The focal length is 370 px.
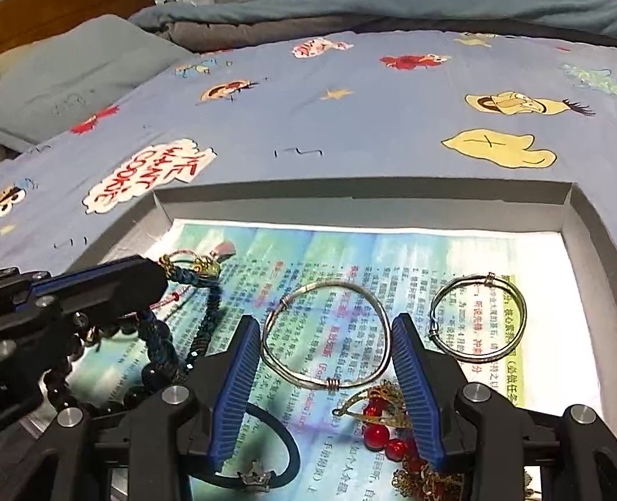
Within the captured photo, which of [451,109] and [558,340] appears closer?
[558,340]

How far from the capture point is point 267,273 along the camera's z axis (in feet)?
0.690

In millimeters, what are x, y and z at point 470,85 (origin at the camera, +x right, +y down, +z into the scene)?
(215, -220, 418)

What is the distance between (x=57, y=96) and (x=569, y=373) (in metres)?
1.005

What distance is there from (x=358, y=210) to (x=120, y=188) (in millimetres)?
283

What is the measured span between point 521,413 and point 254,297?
0.497 ft

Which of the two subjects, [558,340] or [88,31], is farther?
[88,31]

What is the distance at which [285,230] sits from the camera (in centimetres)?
23.7

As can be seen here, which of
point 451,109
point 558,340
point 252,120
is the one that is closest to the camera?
point 558,340

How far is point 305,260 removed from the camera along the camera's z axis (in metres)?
0.211

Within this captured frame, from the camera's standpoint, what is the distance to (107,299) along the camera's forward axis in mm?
110

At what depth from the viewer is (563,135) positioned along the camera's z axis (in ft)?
0.894

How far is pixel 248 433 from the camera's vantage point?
0.442 feet

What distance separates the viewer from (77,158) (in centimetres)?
48.2

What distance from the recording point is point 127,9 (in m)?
1.240

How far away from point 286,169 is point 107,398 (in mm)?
230

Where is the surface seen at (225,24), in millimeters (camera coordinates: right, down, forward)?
(-278, -730, 997)

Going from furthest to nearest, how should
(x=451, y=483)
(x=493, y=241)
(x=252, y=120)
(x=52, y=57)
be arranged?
1. (x=52, y=57)
2. (x=252, y=120)
3. (x=493, y=241)
4. (x=451, y=483)

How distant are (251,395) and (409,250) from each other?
0.371ft

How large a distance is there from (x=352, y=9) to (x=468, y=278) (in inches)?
38.58

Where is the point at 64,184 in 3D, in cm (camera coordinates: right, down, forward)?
(-33.4, -8.6, 41.3)

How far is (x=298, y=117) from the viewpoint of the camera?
420mm
